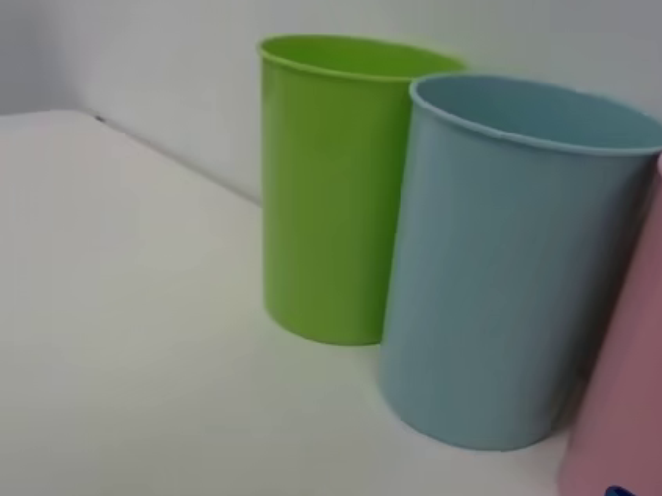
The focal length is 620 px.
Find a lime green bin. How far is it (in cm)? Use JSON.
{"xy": [338, 183], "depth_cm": 44.5}
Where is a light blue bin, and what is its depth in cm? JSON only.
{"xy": [509, 271], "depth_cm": 35.6}
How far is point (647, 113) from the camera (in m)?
0.40
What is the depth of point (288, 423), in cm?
44.1
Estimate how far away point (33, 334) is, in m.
0.49
